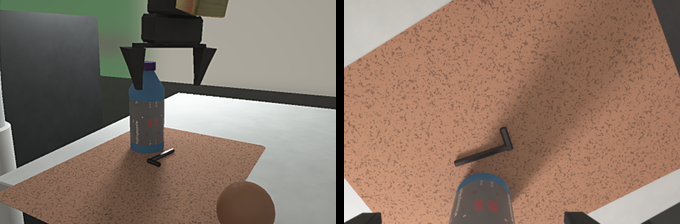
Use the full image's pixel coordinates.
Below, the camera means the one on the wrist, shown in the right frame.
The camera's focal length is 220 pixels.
Fingertips to the hex key: how far?
1. 0.052 m
2. 0.114 m
2

